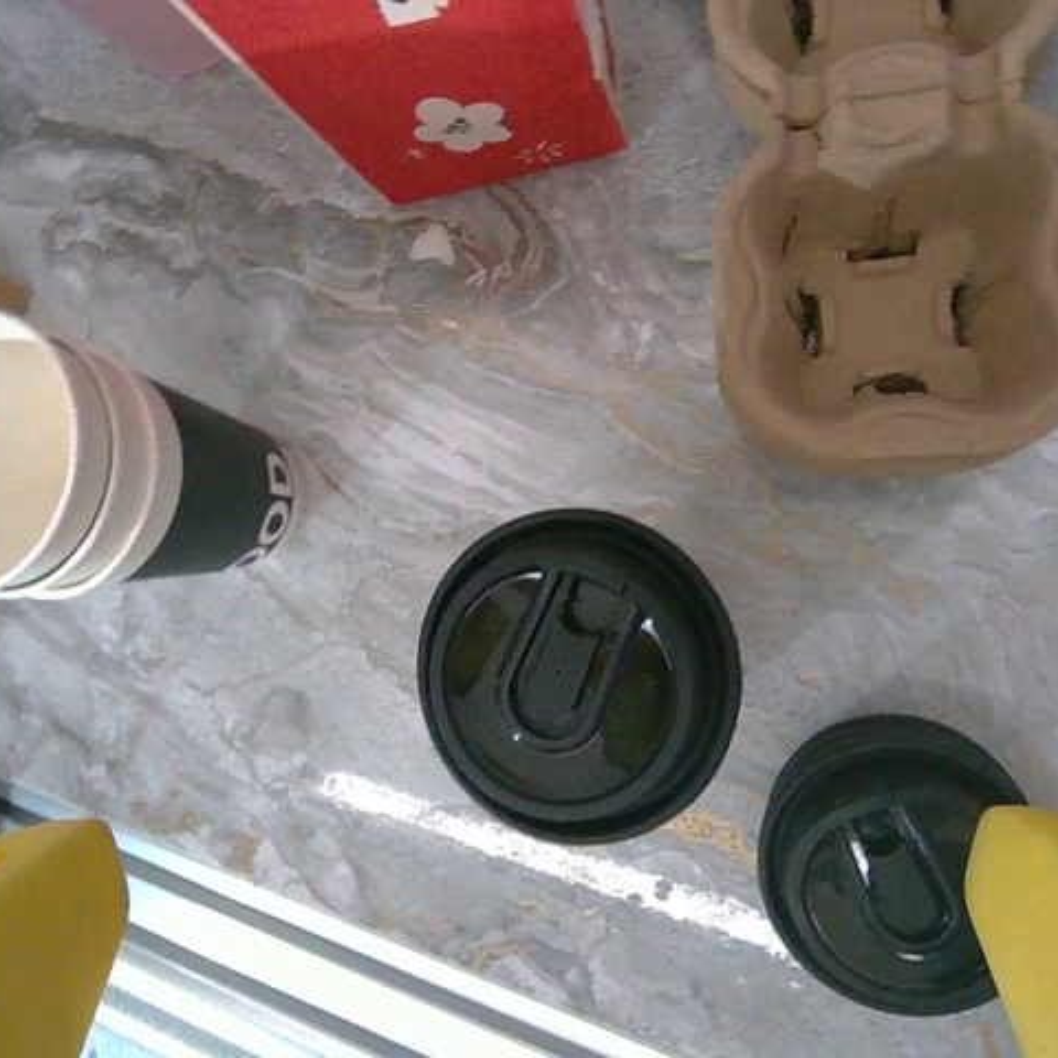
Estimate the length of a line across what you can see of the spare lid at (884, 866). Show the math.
Actual size ≈ 9.1 cm
Edge pixels: (866, 1005), (905, 717)
Size in the image = √((905 - 866)² + (1005 - 717)²) = 291 px
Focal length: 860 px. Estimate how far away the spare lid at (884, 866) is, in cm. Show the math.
Depth = focal length · actual size / size in the image = 860 · 9.1 / 291 = 26.9 cm
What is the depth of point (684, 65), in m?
0.347
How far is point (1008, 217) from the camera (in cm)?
25.8
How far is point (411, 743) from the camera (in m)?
0.362
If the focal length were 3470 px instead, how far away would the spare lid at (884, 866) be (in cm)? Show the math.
Depth = focal length · actual size / size in the image = 3470 · 9.1 / 291 = 108.5 cm
